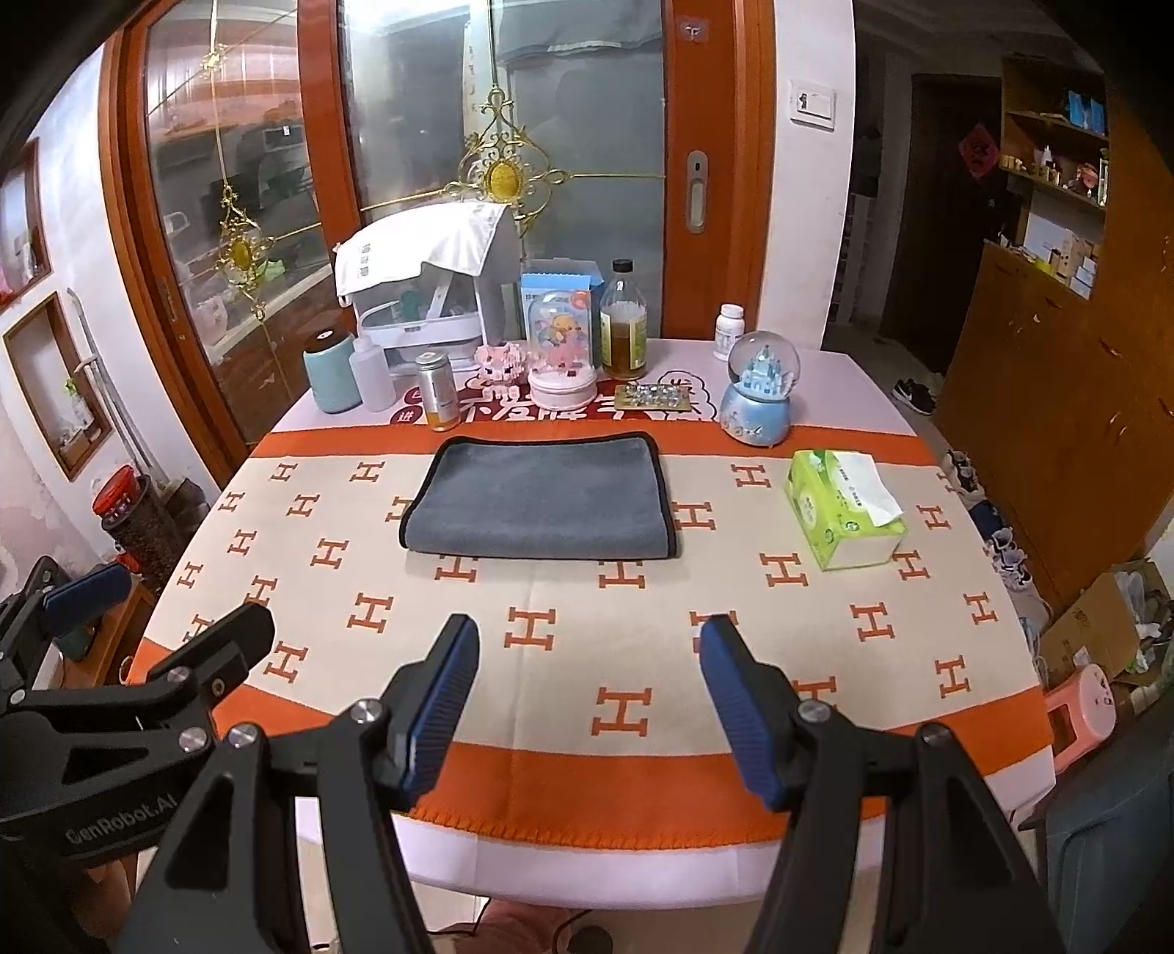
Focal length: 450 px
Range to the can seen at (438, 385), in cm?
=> Looks like 60.2 centimetres.
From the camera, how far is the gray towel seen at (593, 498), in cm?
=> Depth: 51.2 centimetres.
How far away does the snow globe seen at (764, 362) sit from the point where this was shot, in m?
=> Looks like 0.539 metres.
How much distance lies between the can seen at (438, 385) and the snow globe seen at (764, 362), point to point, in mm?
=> approx 451 millimetres
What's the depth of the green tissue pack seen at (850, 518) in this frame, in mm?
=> Maybe 411 millimetres.
